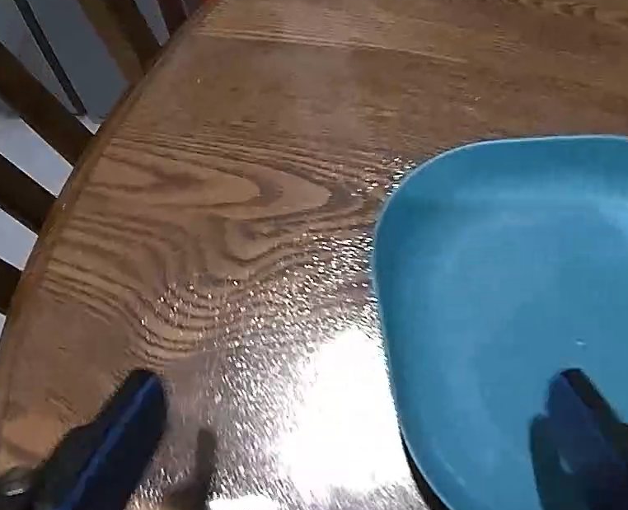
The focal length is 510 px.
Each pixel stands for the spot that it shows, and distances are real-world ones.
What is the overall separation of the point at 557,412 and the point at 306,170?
126 millimetres

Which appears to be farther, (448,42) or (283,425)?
(448,42)

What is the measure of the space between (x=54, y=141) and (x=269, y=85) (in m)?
0.187

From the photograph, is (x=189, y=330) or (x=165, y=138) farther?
(x=165, y=138)

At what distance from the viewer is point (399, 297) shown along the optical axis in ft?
0.479

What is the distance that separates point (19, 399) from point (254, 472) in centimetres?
9.4

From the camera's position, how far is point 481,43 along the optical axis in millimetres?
218

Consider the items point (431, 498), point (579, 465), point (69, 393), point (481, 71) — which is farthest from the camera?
point (481, 71)

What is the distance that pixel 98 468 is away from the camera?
0.260ft

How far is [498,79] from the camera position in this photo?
20.5 cm

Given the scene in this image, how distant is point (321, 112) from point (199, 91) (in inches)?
2.42

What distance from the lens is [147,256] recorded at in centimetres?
18.1

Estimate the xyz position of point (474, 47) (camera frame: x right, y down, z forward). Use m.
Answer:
(0.075, -0.099, 0.217)

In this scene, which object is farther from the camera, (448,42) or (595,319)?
(448,42)

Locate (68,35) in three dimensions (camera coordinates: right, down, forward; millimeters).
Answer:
(-578, -495, 991)

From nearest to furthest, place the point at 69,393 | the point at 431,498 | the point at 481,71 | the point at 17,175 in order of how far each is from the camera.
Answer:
the point at 431,498 < the point at 69,393 < the point at 481,71 < the point at 17,175

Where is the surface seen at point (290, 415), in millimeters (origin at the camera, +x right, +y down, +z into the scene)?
(-8, 48, 147)

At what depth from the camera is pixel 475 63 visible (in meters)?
0.211

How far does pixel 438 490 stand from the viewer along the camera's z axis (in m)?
0.106

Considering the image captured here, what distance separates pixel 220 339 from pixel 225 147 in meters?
0.082

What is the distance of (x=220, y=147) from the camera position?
0.203m

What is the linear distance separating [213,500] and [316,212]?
0.341 ft

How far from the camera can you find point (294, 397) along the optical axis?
0.492 ft
